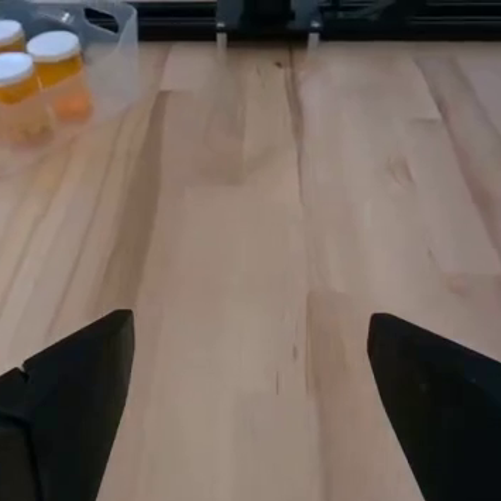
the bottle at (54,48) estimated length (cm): 8.3
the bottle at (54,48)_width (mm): 38
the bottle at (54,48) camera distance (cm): 39.7
